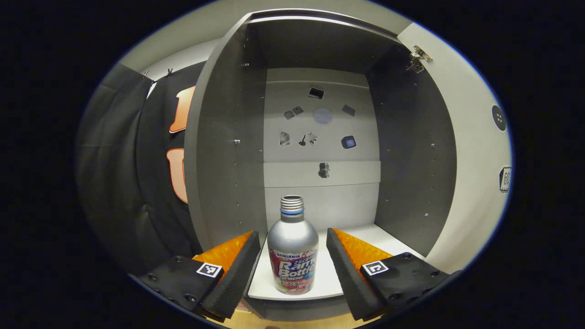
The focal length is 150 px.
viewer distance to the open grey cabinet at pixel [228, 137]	17.3 centimetres
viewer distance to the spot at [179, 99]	57.0 centimetres
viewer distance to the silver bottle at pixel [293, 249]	13.6 centimetres
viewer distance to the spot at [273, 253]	14.4 centimetres
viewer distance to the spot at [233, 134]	19.2 centimetres
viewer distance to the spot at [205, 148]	12.2 centimetres
